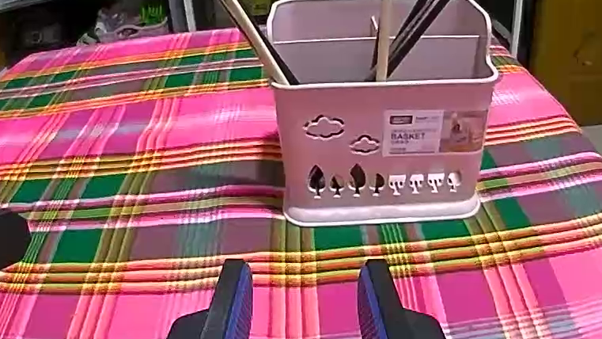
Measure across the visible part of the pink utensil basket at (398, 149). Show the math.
Actual span ≈ 13.9 cm
Edges: (276, 113), (490, 103)
Span in the image = sqrt((490 - 276)^2 + (113 - 103)^2) = 214 px
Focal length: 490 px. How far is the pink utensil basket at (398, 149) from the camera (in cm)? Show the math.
Distance = focal length * actual span / span in the image = 490 * 13.9 / 214 = 31.8 cm
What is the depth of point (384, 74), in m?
0.318
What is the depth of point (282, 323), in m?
0.281
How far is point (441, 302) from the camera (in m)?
0.284
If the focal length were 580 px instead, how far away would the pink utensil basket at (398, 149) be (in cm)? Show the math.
Distance = focal length * actual span / span in the image = 580 * 13.9 / 214 = 37.7 cm
